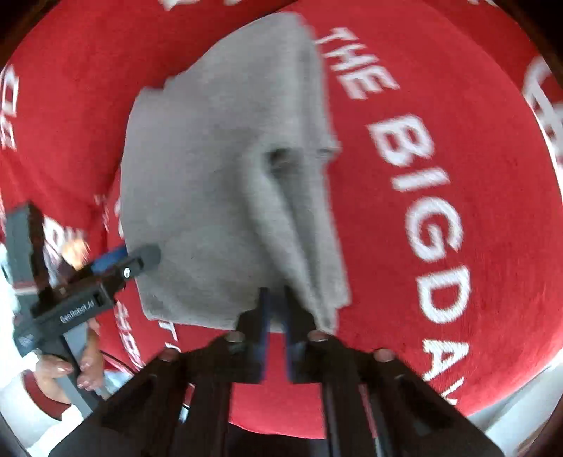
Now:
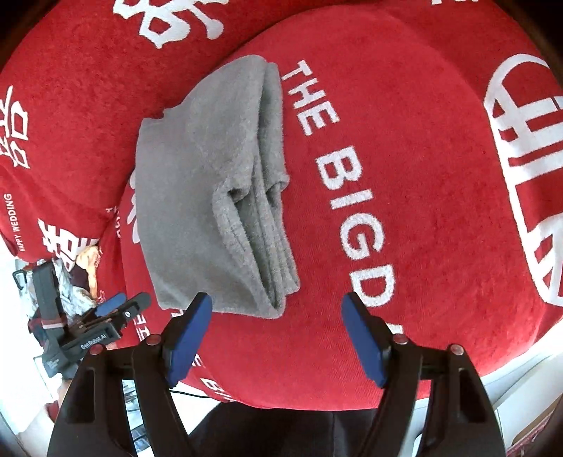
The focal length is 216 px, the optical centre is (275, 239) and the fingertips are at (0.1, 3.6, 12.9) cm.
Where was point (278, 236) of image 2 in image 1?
[326, 223]
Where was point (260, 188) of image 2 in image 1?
[306, 154]
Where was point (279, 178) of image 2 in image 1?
[328, 145]
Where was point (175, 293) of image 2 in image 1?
[167, 300]
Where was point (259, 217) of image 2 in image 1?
[306, 194]
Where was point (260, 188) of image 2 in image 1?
[305, 154]
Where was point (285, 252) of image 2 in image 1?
[334, 248]
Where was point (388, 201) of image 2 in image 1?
[468, 186]
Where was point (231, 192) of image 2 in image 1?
[270, 154]
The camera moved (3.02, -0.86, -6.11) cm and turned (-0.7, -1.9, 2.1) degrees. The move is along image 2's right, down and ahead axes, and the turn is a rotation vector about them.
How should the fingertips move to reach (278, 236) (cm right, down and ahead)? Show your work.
Same point in image 1: (326, 223)
Lens distortion: small
With the camera's turn undone = (326, 223) rotated by (0.7, 1.9, -2.1) degrees = (333, 218)
Disparity in x = 333 - 278 = 55 px
Pixels from centre = 333 - 275 = 58 px
Depth = (focal length * move right - pixels from centre * move ahead) / disparity = (216 * 3.02 - 58 * (-6.11)) / 55 = (652.32 - (-354.38)) / 55 = 1006.7 / 55 = 18.3 cm
Right of the camera = (x - centre x) * depth / focal length = (278 - 275) * 18.3 / 216 = 0.3 cm
Down from the camera = (y - centre y) * depth / focal length = (236 - 239) * 18.3 / 216 = -0.3 cm
Offset = (right, down, depth) - fingertips = (0.3, -0.3, 18.3) - (0.1, 3.6, 12.9) = (0.2, -3.9, 5.4) cm
If I closed now, would that point be between the fingertips? no
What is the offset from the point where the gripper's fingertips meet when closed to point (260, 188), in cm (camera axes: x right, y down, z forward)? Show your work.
Same point in image 1: (306, 154)
Lens distortion: small
With the camera's turn undone = (306, 154) rotated by (0.7, 1.9, -2.1) degrees = (310, 149)
Disparity in x = 310 - 260 = 50 px
Pixels from centre = 310 - 275 = 35 px
Depth = (focal length * move right - pixels from centre * move ahead) / disparity = (216 * 3.02 - 35 * (-6.11)) / 50 = (652.32 - (-213.85)) / 50 = 866.17 / 50 = 17.3 cm
Right of the camera = (x - centre x) * depth / focal length = (260 - 275) * 17.3 / 216 = -1.2 cm
Down from the camera = (y - centre y) * depth / focal length = (188 - 239) * 17.3 / 216 = -4.1 cm
Offset = (right, down, depth) - fingertips = (-1.2, -4.1, 17.3) - (0.1, 3.6, 12.9) = (-1.3, -7.7, 4.4) cm
If I closed now, would that point be between the fingertips? no
